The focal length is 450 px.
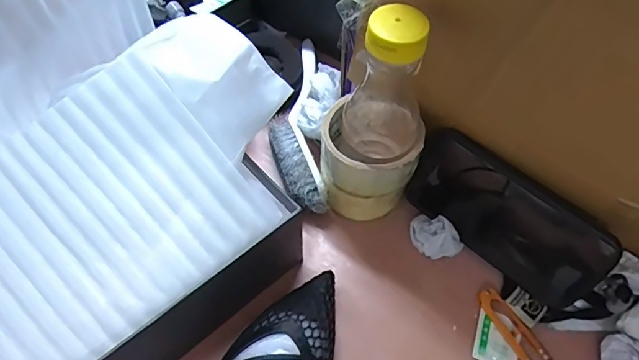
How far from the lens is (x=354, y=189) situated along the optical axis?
0.383 meters

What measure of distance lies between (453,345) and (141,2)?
365 millimetres

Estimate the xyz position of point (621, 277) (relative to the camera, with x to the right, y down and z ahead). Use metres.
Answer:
(0.234, 0.076, 0.346)

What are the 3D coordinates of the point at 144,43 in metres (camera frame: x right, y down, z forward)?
(-0.124, -0.097, 0.315)

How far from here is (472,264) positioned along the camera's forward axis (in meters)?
0.400

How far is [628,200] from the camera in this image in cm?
33.7

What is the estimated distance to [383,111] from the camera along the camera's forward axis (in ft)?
1.211

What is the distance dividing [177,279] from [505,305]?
26.7 centimetres

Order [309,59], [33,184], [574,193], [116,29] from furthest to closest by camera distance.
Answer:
[309,59] → [574,193] → [116,29] → [33,184]

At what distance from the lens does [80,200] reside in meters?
0.276

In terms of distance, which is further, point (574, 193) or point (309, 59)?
point (309, 59)

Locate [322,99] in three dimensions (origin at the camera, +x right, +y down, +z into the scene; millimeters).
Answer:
(3, -79, 434)

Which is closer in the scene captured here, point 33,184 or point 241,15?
point 33,184

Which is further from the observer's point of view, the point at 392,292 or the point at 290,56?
the point at 290,56

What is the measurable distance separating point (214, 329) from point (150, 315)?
9.3 centimetres

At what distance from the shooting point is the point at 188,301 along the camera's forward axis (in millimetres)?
296

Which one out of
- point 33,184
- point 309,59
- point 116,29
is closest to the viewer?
point 33,184

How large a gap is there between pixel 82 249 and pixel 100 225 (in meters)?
0.017

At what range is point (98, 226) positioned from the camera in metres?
0.278

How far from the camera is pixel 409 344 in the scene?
36.7cm

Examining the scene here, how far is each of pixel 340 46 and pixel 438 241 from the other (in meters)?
0.198

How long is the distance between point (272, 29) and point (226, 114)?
303 mm

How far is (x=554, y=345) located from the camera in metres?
0.369
